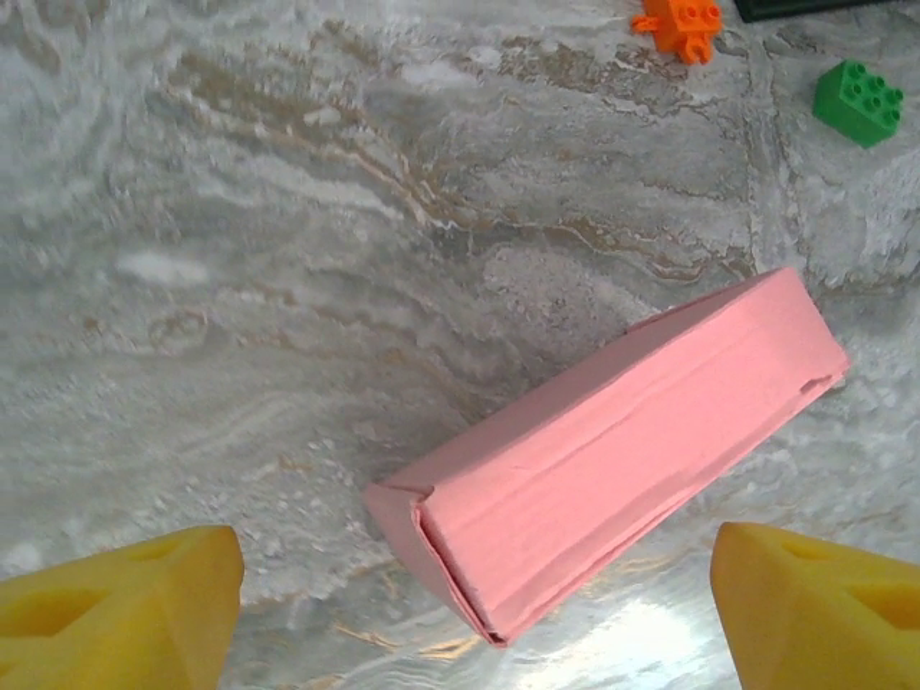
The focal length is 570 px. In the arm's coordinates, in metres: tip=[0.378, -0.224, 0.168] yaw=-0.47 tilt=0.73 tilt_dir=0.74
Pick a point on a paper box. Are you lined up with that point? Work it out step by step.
Paper box: at (618, 453)
Going straight down, the gripper lands at: (410, 530)
Gap right in the picture: about 0.057 m
Gap up in the picture: about 0.020 m
Picture right, in the arm's axes = (cos(yaw), sin(yaw)) = (cos(-0.47), sin(-0.47)) = (0.892, -0.453)
Picture up, in the arm's axes = (-sin(yaw), cos(yaw)) = (0.453, 0.892)
Move = gap right * picture right + gap up * picture up = 0.057 * (0.892, -0.453) + 0.020 * (0.453, 0.892) = (0.060, -0.008) m
New position = tip + move = (0.378, -0.224) + (0.060, -0.008) = (0.438, -0.232) m
Length of the move = sqrt(0.060^2 + (-0.008)^2) = 0.061 m
Lined up (within 0.02 m)? 0.061 >= 0.02, so no
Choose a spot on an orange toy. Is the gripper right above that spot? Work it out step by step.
Orange toy: at (679, 20)
Going straight down, the gripper lands at: (410, 530)
Gap right in the picture: about 0.159 m
Gap up in the picture: about 0.261 m
Picture right, in the arm's axes = (cos(yaw), sin(yaw)) = (cos(-0.47), sin(-0.47)) = (0.892, -0.453)
Picture up, in the arm's axes = (-sin(yaw), cos(yaw)) = (0.453, 0.892)
Move = gap right * picture right + gap up * picture up = 0.159 * (0.892, -0.453) + 0.261 * (0.453, 0.892) = (0.260, 0.161) m
New position = tip + move = (0.378, -0.224) + (0.260, 0.161) = (0.638, -0.063) m
Length of the move = sqrt(0.260^2 + 0.161^2) = 0.306 m
Lined up (within 0.02 m)? 0.306 >= 0.02, so no
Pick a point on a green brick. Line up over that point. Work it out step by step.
Green brick: at (860, 101)
Going straight down, the gripper lands at: (410, 530)
Gap right in the picture: about 0.291 m
Gap up in the picture: about 0.241 m
Picture right, in the arm's axes = (cos(yaw), sin(yaw)) = (cos(-0.47), sin(-0.47)) = (0.892, -0.453)
Picture up, in the arm's axes = (-sin(yaw), cos(yaw)) = (0.453, 0.892)
Move = gap right * picture right + gap up * picture up = 0.291 * (0.892, -0.453) + 0.241 * (0.453, 0.892) = (0.369, 0.083) m
New position = tip + move = (0.378, -0.224) + (0.369, 0.083) = (0.747, -0.141) m
Length of the move = sqrt(0.369^2 + 0.083^2) = 0.378 m
Already lined up (within 0.02 m)? 0.378 >= 0.02, so no
